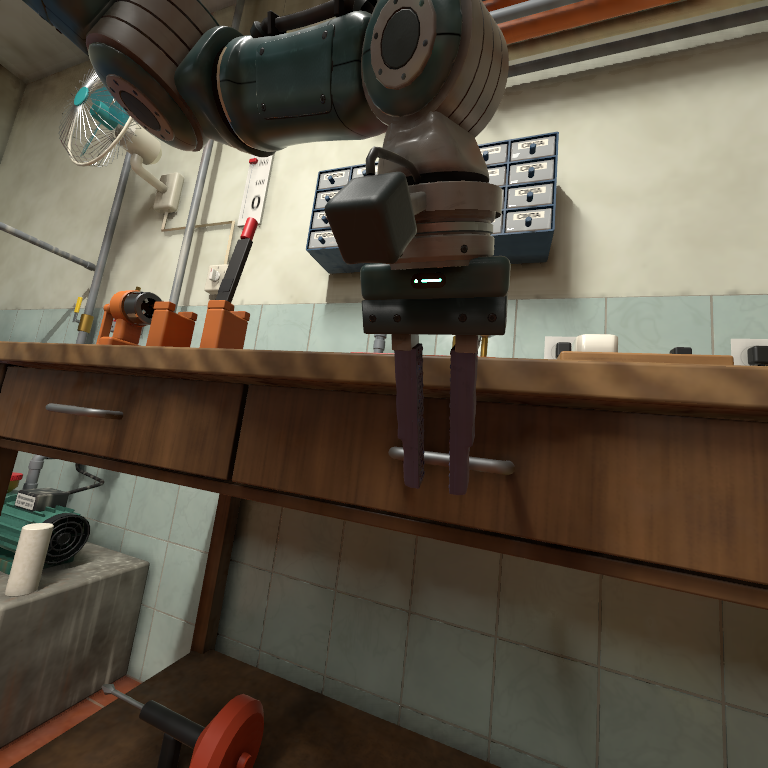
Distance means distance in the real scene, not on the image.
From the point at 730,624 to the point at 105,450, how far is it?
1.091m

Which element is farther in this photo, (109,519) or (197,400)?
(109,519)

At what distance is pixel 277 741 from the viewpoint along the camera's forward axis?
0.700 metres

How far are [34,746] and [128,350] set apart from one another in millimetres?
1100

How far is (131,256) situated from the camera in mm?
1443

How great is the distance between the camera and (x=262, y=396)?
36.9cm

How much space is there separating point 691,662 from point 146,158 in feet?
6.936

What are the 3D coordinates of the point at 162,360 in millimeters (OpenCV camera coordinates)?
(-254, -27, 397)

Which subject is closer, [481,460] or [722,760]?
[481,460]

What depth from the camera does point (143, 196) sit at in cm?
149.3

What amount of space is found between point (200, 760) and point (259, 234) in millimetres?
1322

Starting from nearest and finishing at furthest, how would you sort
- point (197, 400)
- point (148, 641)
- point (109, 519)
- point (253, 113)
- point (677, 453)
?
point (253, 113) < point (677, 453) < point (197, 400) < point (148, 641) < point (109, 519)

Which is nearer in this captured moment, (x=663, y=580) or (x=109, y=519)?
(x=663, y=580)

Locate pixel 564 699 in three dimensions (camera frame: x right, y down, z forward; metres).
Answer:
(0.372, 0.650, 0.715)

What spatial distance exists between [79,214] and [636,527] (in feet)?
7.538

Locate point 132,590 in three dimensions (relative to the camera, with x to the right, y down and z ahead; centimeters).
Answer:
(-76.9, 63.1, 106.1)

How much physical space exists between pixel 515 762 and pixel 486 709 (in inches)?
3.91

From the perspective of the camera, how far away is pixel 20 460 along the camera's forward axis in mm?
1423

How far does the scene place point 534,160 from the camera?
811mm

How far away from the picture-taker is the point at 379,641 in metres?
0.850

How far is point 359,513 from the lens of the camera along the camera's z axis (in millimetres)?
321

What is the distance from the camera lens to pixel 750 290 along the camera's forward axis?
74.5 centimetres

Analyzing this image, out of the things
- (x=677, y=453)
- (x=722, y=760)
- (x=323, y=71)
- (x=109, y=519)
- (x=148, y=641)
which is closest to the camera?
(x=323, y=71)
